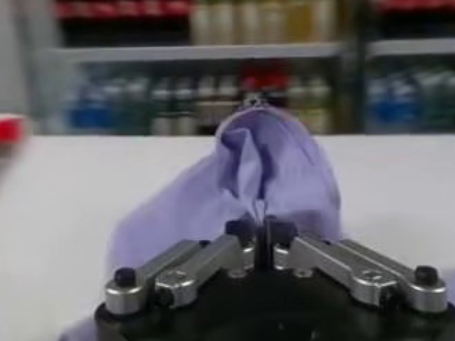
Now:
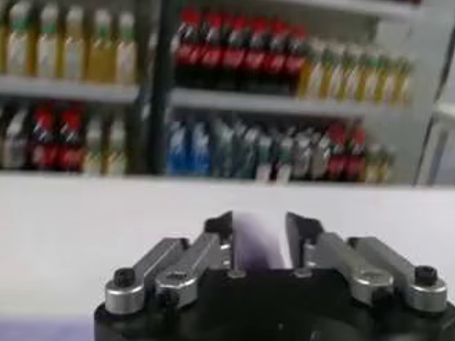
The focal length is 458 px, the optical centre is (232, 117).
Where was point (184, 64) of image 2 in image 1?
[382, 12]
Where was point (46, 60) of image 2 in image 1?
[249, 25]
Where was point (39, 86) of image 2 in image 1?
[244, 50]
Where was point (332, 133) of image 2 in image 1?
out of view
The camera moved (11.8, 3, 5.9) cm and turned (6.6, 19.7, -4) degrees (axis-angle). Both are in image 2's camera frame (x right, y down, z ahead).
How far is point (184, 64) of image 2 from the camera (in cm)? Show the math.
Same point in image 1: (382, 12)
Lens distortion: small
Corrected for the turn = (382, 12) rotated by (-6.6, -19.7, 4) degrees = (223, 75)
Shift in x = 223 − 184 = 39 px
Pixels from centre = 223 − 232 = -9 px
Depth = (focal length × move right − pixels from centre × move ahead) ÷ shift = (458 × 11.8 − (-9) × 5.9) ÷ 39 = (5404.4 − (-53.1)) ÷ 39 = 5457.5 ÷ 39 = 139.9 cm
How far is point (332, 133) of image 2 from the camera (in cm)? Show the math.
Same point in image 1: out of view, so can't triangulate
Depth by eye ≈ 166.7 cm
